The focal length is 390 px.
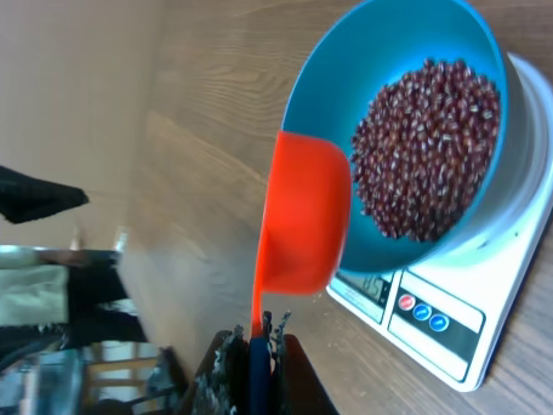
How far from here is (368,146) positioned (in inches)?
11.97

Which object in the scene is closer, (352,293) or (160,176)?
(352,293)

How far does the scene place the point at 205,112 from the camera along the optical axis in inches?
26.23

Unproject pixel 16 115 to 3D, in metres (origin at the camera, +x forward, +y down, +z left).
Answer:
(0.803, -0.190, 0.541)

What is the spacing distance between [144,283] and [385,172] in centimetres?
68.7

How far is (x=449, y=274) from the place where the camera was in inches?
10.49

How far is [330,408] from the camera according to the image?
6.2cm

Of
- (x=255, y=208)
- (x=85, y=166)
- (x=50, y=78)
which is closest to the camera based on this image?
(x=255, y=208)

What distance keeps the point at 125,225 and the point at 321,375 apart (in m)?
0.763

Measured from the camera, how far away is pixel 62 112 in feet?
2.773

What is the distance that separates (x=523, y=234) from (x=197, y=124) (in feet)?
1.850

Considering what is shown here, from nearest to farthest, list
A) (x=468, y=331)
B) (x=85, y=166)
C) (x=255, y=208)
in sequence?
1. (x=468, y=331)
2. (x=255, y=208)
3. (x=85, y=166)

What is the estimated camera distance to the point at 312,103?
0.300m

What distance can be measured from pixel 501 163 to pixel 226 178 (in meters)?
0.445

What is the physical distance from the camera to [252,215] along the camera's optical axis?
1.686 feet

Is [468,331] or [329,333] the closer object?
[468,331]

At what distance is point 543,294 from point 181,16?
0.815 m

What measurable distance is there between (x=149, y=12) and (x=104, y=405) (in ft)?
2.538

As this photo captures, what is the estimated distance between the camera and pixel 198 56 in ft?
2.344

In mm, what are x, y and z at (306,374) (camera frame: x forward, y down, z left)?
(72, 31, -5)

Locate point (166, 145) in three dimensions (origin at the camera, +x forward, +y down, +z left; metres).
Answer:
(0.810, -0.129, 0.227)

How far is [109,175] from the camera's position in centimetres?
95.9

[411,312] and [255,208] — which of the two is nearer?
[411,312]
